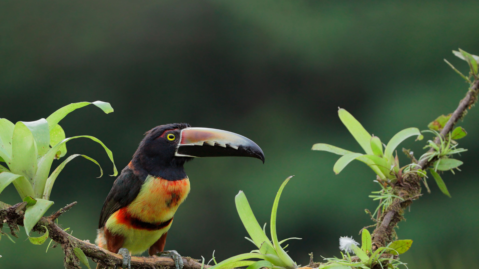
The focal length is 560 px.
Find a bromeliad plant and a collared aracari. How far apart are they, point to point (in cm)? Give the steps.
Bromeliad plant: pixel (371, 150), depth ≈ 65.2 cm
Collared aracari: pixel (160, 185), depth ≈ 64.8 cm
Difference across the image ≈ 25.0 cm
Depth difference = 65.2 − 64.8 = 0.4 cm
Total distance = √(difference across the image² + depth difference²) = √(25.0² + 0.4²) = 25.0 cm
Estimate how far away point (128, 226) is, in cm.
64.1
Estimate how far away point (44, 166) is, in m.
0.513
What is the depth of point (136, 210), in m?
0.638
